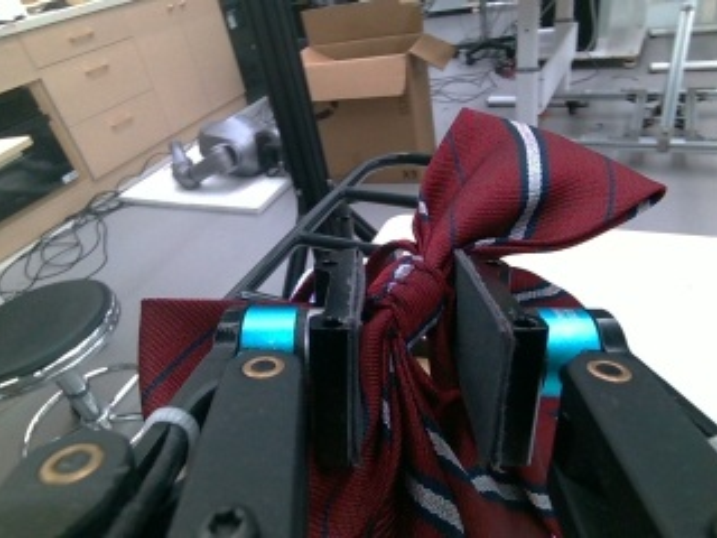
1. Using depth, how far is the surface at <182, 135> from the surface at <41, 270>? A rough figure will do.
1.2 m
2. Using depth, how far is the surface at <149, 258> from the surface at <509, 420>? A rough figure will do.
2.0 m
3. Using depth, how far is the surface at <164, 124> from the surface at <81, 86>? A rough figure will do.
0.5 m
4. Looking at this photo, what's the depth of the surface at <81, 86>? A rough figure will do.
2.3 m
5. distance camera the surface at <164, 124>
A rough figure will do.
2.8 m
